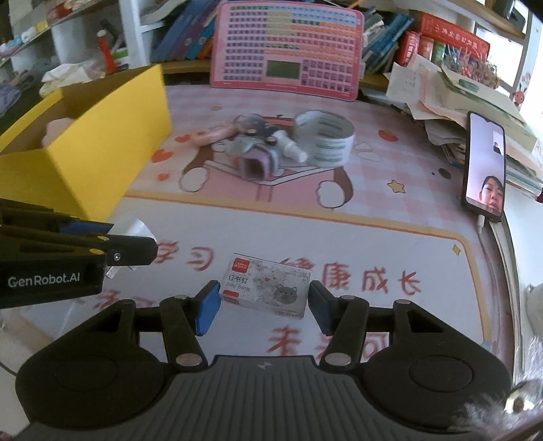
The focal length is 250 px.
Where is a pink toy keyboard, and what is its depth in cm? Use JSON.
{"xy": [287, 46], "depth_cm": 42.5}
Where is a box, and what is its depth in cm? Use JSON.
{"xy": [255, 284], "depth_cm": 14.5}
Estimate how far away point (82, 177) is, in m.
0.200
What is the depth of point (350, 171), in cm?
30.7
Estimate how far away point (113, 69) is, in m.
0.522
